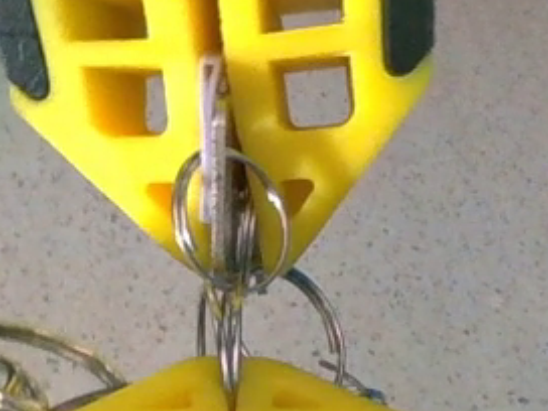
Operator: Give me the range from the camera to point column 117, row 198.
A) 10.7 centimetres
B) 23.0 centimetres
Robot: A
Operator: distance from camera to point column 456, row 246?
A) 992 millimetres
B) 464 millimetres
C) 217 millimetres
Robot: B
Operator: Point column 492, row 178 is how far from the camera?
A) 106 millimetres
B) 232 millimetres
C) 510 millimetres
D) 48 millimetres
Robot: C
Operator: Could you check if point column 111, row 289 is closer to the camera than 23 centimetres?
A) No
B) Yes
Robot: A
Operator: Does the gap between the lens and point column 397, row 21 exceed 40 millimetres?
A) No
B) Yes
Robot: B
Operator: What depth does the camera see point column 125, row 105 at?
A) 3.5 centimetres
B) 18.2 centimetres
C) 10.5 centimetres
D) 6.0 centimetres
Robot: C
